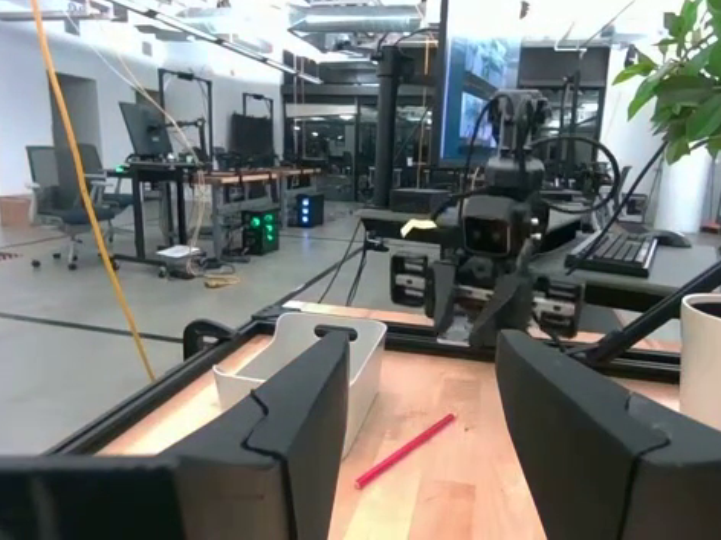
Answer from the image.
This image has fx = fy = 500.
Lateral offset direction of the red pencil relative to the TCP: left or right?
Right.
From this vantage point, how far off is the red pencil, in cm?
Around 53.1cm.
